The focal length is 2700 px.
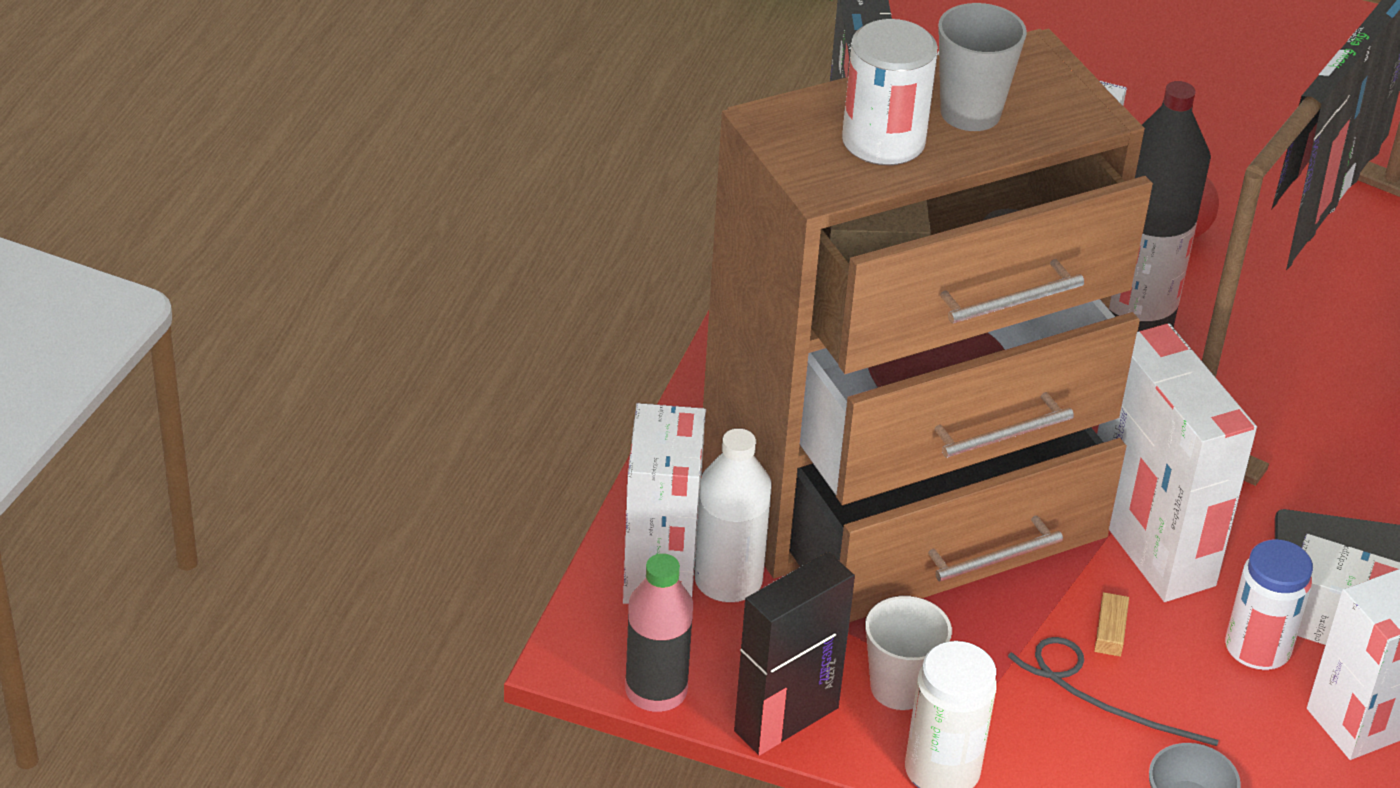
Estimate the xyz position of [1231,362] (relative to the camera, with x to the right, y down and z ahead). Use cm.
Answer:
(56.8, -3.4, 289.1)

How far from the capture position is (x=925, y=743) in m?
2.39

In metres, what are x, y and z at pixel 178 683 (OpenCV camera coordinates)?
(-0.674, 0.374, 3.492)

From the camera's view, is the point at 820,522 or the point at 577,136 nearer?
the point at 820,522

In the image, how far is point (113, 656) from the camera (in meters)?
3.52

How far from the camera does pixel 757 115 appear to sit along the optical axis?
242.7cm

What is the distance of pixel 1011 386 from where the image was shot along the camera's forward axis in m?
2.47

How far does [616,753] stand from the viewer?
11.285ft

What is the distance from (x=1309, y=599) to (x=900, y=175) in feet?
1.94

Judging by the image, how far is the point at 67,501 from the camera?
372.3 centimetres

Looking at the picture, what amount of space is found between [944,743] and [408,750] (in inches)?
47.55

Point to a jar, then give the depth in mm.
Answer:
[1269, 604], 2502 mm

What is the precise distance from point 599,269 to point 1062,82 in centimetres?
172.6

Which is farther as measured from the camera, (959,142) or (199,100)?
(199,100)

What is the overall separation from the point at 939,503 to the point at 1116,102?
1.320 feet

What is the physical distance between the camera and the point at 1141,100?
323.2 cm

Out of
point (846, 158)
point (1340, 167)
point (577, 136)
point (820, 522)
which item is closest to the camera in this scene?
point (846, 158)

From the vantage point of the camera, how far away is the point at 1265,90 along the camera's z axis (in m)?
3.26
